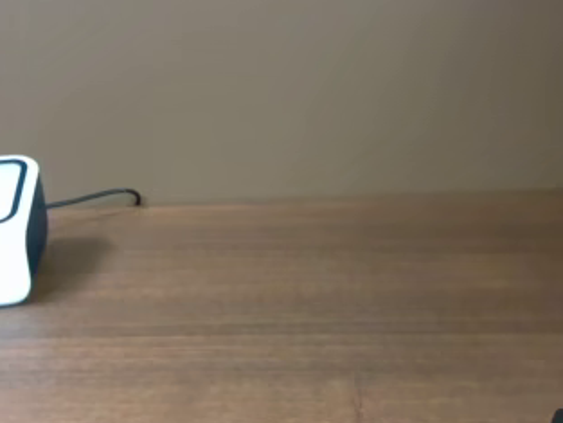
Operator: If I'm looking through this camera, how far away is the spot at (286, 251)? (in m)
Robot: About 0.532 meters
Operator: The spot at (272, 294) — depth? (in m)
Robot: About 0.470 meters
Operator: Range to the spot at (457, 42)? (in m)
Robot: About 0.574 meters
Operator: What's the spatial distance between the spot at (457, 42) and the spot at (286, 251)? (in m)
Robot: About 0.264 meters
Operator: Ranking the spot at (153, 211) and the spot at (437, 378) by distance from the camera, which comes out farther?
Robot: The spot at (153, 211)
